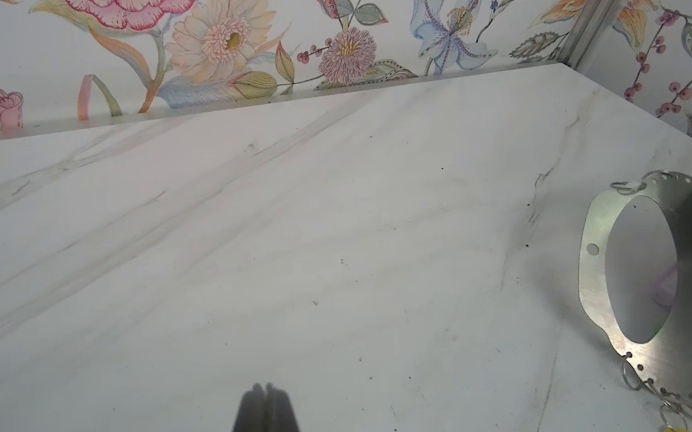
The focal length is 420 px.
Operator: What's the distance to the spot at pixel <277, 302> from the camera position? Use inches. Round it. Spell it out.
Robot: Thirteen inches
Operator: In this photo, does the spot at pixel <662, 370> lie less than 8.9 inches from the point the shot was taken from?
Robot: No
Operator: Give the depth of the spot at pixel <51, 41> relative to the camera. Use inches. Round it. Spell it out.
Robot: Sixteen inches
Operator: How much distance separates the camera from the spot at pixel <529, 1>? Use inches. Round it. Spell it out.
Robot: Twenty-nine inches
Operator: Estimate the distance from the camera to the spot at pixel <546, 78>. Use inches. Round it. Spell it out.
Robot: Twenty-nine inches
